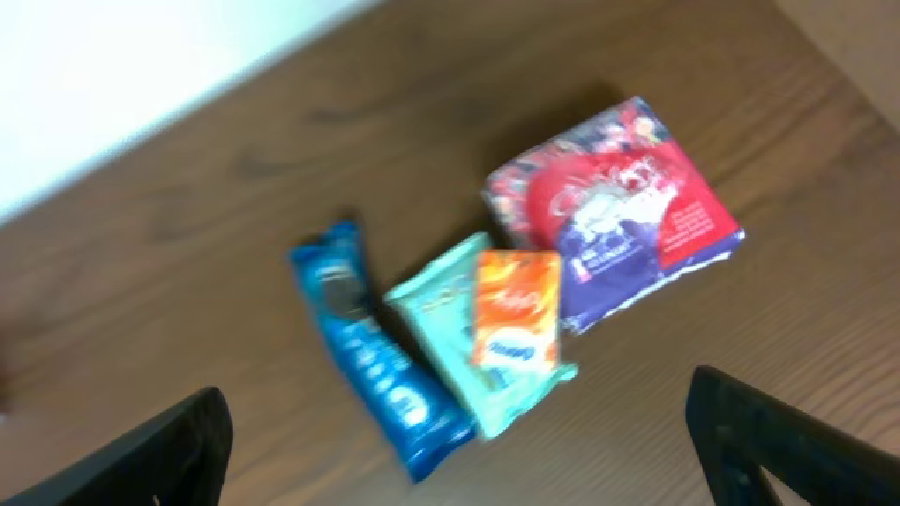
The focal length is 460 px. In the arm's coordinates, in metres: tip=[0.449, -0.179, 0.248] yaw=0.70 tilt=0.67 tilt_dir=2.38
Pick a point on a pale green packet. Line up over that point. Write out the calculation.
Pale green packet: at (498, 392)
Going straight down, the gripper lands at: (473, 378)
Error right in the image ≈ 0.017 m
Error up in the image ≈ -0.009 m
Image right, in the arm's axes = (cos(yaw), sin(yaw)) = (cos(0.70), sin(0.70)) = (0.765, 0.644)
Image up, in the arm's axes = (-sin(yaw), cos(yaw)) = (-0.644, 0.765)
Move = error right · image right + error up · image up = 0.017 · (0.765, 0.644) + (-0.009) · (-0.644, 0.765) = (0.019, 0.004) m
Target = tip + move = (0.449, -0.179) + (0.019, 0.004) = (0.468, -0.175) m
Distance to move = √(0.019² + 0.004²) = 0.019 m
Lined up to begin with (within 0.02 m)? 0.019 < 0.02, so yes
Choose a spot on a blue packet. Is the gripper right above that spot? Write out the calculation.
Blue packet: at (426, 423)
Going straight down, the gripper lands at: (473, 378)
Error right in the image ≈ -0.033 m
Error up in the image ≈ -0.031 m
Image right, in the arm's axes = (cos(yaw), sin(yaw)) = (cos(0.70), sin(0.70)) = (0.765, 0.644)
Image up, in the arm's axes = (-sin(yaw), cos(yaw)) = (-0.644, 0.765)
Move = error right · image right + error up · image up = -0.033 · (0.765, 0.644) + (-0.031) · (-0.644, 0.765) = (-0.005, -0.045) m
Target = tip + move = (0.449, -0.179) + (-0.005, -0.045) = (0.444, -0.224) m
Distance to move = √((-0.005)² + (-0.045)²) = 0.045 m
Lined up (within 0.02 m)? 0.045 ≥ 0.02, so no
